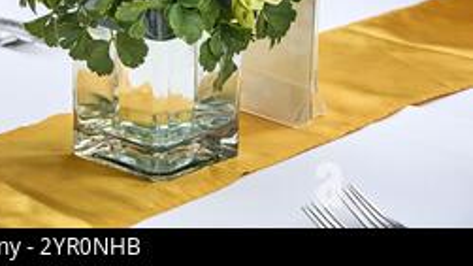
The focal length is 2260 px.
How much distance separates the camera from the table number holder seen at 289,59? around 2.04m
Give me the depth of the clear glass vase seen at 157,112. around 1.94m
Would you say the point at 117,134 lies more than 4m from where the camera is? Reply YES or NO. NO
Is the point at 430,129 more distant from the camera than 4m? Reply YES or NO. NO
